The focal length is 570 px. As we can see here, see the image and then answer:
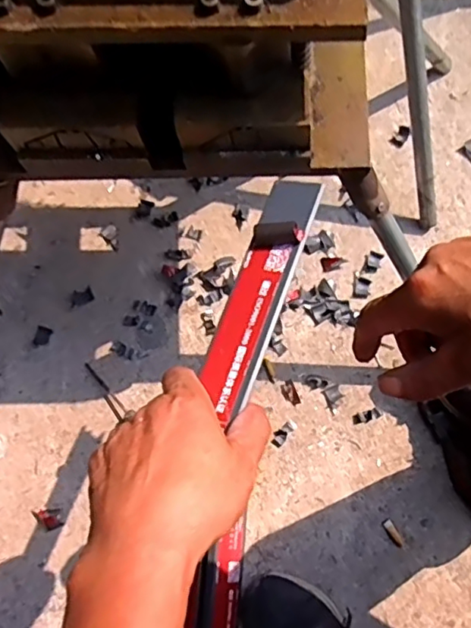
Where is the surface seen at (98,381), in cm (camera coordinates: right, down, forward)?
(-18.4, 9.7, 81.9)

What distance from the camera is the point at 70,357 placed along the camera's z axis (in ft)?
2.752

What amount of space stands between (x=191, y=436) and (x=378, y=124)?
0.711 metres

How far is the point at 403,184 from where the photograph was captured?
86.5 centimetres

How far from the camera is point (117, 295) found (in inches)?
33.76

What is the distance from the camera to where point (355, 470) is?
0.739 meters

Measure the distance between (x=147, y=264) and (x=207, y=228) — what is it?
10.2 centimetres

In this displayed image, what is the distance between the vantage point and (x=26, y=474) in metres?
0.790

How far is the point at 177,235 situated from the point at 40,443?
0.348 m

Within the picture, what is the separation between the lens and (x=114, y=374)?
2.695 feet

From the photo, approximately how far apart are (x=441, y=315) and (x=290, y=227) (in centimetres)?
16.5

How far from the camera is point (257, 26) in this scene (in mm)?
421

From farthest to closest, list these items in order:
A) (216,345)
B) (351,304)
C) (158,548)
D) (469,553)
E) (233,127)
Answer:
(351,304) → (469,553) → (233,127) → (216,345) → (158,548)

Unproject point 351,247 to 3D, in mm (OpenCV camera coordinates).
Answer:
(172, -96, 841)

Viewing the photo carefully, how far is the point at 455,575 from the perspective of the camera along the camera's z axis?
2.223ft

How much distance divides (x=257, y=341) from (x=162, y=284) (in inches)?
18.21

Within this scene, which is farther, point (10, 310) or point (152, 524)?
point (10, 310)

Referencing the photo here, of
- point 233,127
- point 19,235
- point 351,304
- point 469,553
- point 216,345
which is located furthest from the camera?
point 19,235

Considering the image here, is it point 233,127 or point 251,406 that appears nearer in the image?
point 251,406

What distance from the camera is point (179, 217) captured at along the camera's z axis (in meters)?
0.889

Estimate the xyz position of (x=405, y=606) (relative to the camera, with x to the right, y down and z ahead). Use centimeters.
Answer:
(21.4, 37.1, 67.3)

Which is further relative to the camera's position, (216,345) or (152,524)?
(216,345)

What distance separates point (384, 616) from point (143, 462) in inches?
20.28
